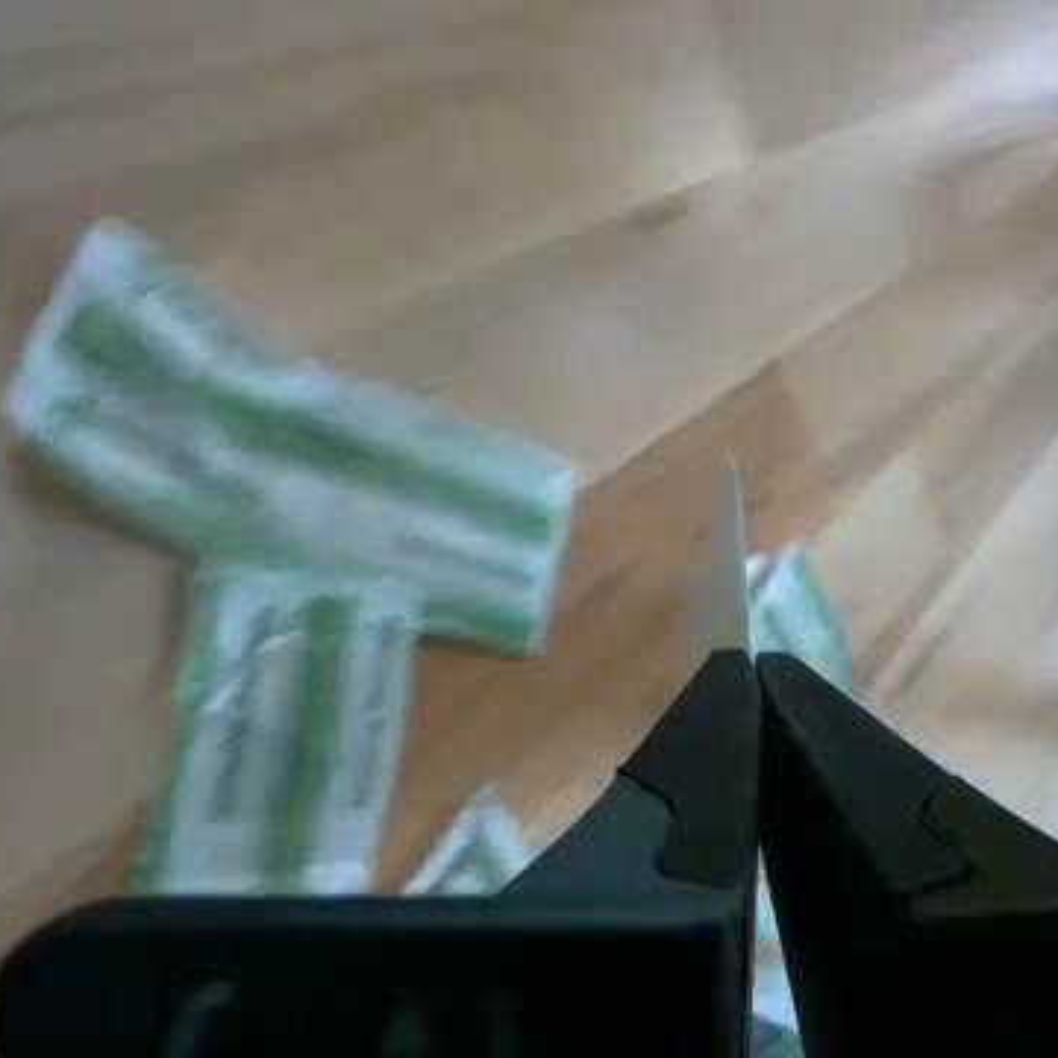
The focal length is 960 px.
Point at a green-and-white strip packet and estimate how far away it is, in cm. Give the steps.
Position in the image: (268, 459)
Endpoints: (35, 325), (552, 599)
Apparent span = √((552 − 35)² + (599 − 325)²) = 585 px
Real span ≈ 8.6 cm
Distance = focal length × real span ÷ apparent span = 960 × 8.6 ÷ 585 = 14.1 cm
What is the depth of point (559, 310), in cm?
17.6
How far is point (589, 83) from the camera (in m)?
0.186
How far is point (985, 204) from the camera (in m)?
0.327
